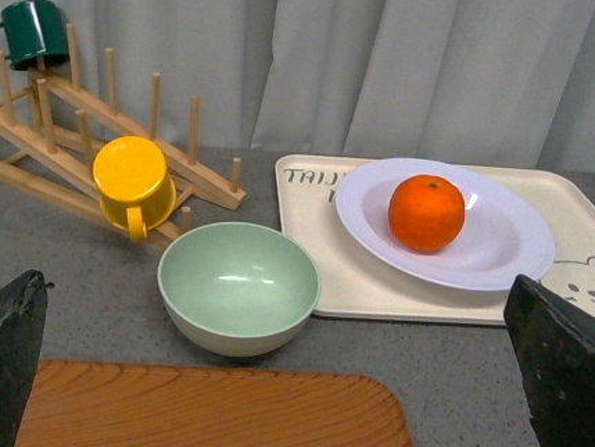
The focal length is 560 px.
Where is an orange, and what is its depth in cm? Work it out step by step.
Location: (425, 213)
Opposite edges: (389, 213), (465, 213)
Size in pixels = 465 - 389 = 76 px
Physical size ≈ 7.3 cm
Distance = focal length * physical size / size in pixels = 560 * 7.3 / 76 = 53.8 cm
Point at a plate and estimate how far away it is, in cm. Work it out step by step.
Location: (505, 240)
Opposite edges: (337, 188), (552, 260)
Size in pixels = sqrt((552 - 337)^2 + (260 - 188)^2) = 227 px
Physical size ≈ 22.8 cm
Distance = focal length * physical size / size in pixels = 560 * 22.8 / 227 = 56.2 cm
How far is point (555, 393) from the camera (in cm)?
8.5
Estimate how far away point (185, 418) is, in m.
0.40
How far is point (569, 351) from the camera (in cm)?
8.2
